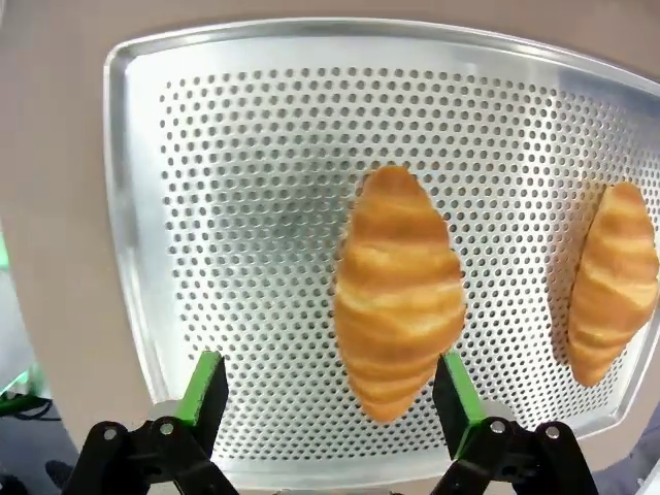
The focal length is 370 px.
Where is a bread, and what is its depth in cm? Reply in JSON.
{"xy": [399, 304], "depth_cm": 16.4}
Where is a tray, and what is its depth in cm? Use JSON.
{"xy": [249, 128], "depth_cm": 17.9}
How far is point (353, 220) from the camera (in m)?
0.178
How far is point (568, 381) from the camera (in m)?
0.248
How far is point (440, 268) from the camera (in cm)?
16.8
